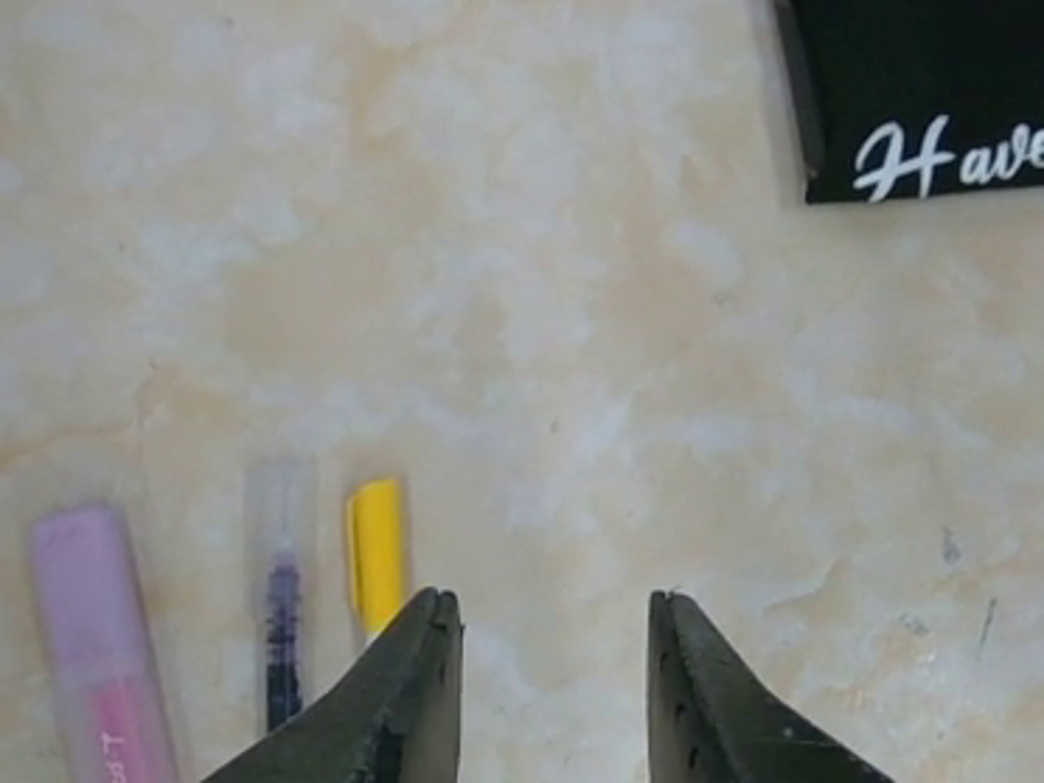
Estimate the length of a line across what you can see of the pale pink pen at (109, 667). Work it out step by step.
Actual size ≈ 2.5 cm
Endpoints: (54, 678), (154, 659)
Size in pixels = √((154 - 54)² + (678 - 659)²) = 102 px
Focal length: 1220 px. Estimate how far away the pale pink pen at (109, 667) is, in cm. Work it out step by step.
Distance from the camera = focal length × actual size / size in pixels = 1220 × 2.5 / 102 = 29.9 cm
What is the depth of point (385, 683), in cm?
11.1
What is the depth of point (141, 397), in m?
0.343
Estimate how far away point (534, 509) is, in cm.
34.4
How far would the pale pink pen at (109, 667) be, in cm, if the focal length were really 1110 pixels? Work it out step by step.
Distance from the camera = focal length × actual size / size in pixels = 1110 × 2.5 / 102 = 27.2 cm
